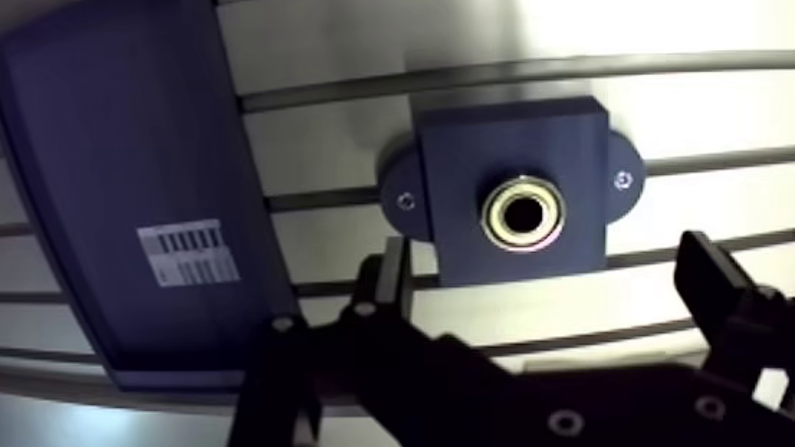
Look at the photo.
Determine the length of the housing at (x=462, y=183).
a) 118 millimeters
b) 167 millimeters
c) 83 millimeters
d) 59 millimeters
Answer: a)
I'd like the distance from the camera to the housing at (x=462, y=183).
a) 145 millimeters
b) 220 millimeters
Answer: b)
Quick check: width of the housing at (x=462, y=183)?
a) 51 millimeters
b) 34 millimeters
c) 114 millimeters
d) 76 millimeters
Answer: d)
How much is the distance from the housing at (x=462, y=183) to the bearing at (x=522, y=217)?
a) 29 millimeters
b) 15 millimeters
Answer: a)
